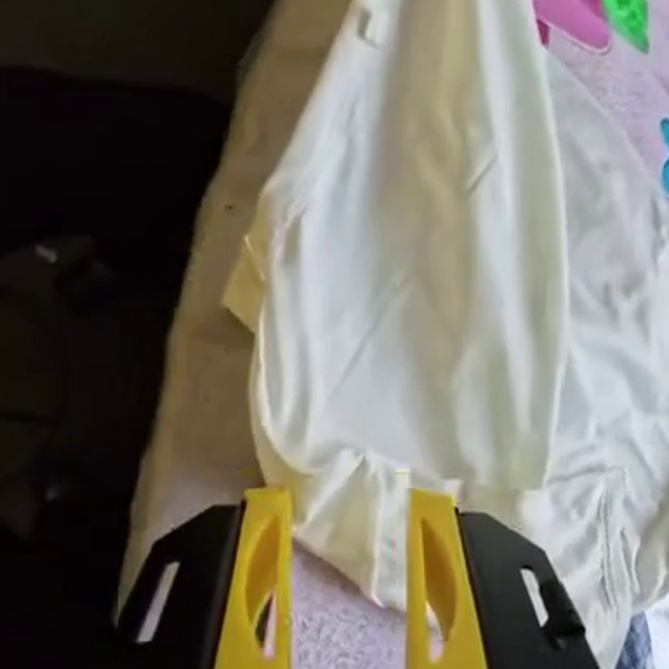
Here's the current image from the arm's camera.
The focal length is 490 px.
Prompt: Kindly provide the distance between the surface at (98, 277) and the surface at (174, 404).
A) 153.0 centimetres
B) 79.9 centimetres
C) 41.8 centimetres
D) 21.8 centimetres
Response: B)

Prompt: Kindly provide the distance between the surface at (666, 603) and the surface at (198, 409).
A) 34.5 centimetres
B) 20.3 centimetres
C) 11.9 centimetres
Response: A)

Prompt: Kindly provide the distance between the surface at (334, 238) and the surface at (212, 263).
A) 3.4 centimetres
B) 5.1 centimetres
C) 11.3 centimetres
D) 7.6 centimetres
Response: B)

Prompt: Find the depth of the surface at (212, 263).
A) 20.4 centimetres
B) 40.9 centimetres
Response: A)

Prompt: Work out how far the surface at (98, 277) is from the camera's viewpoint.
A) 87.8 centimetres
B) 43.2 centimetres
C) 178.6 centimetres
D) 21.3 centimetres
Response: A)

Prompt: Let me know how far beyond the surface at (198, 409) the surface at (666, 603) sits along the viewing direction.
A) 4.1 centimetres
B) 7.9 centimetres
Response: B)

